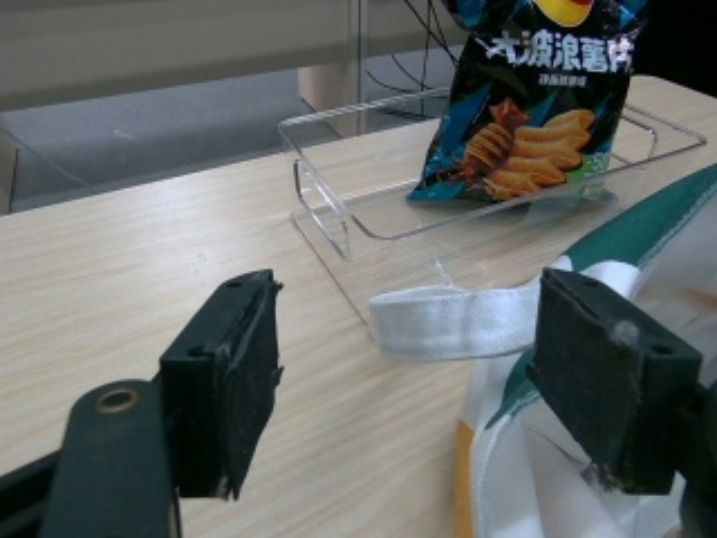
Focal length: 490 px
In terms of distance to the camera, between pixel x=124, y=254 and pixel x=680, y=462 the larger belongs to pixel x=124, y=254.
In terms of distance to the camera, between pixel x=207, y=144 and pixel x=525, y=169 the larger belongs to pixel x=207, y=144.
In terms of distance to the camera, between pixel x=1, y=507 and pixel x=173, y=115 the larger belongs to pixel x=173, y=115.
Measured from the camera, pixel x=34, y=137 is 189.7 centimeters away.
